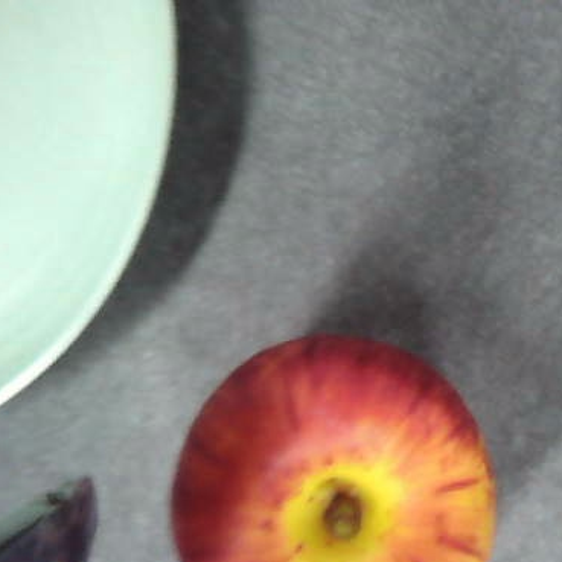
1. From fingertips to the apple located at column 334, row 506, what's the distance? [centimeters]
0.3cm.
